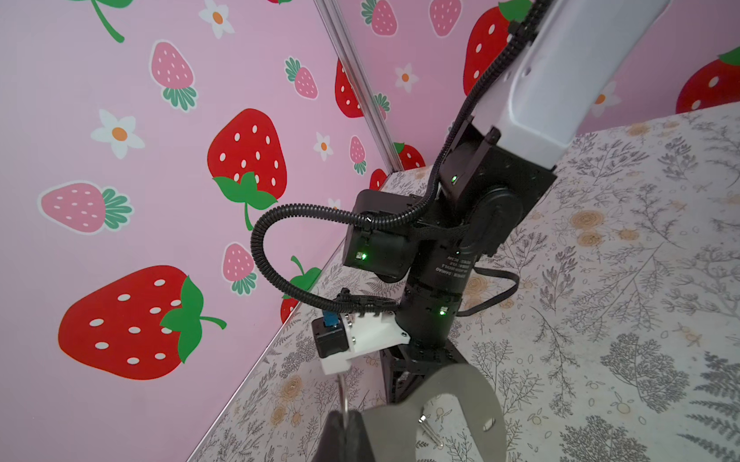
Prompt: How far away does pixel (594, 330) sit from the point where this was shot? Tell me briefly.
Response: The distance between the lens and pixel (594, 330) is 34.5 centimeters.

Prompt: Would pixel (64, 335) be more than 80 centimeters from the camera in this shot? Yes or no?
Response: No

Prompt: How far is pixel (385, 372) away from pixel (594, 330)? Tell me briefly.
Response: The segment joining pixel (385, 372) and pixel (594, 330) has a length of 23.7 centimeters.

